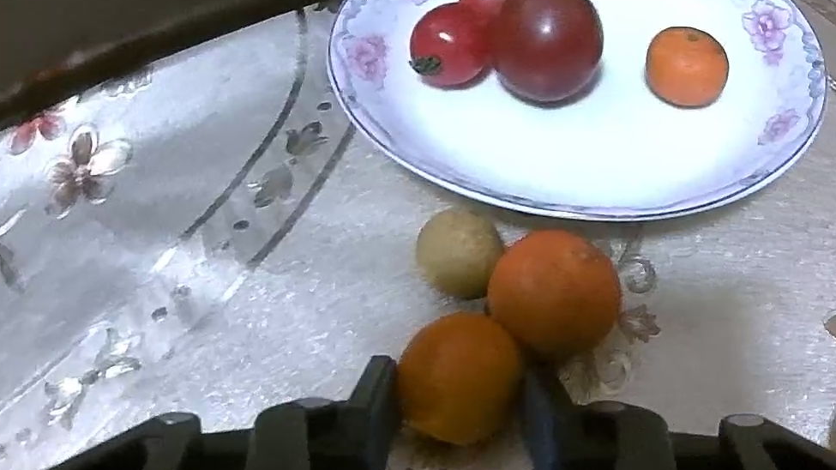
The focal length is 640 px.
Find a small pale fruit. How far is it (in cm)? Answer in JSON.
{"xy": [460, 244], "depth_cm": 17.5}
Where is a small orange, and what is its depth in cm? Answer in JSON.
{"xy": [684, 65], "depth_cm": 21.3}
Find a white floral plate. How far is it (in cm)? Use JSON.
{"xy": [608, 154], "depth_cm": 21.4}
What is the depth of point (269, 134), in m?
0.236
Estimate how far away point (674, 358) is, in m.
0.173
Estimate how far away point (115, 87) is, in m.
0.251
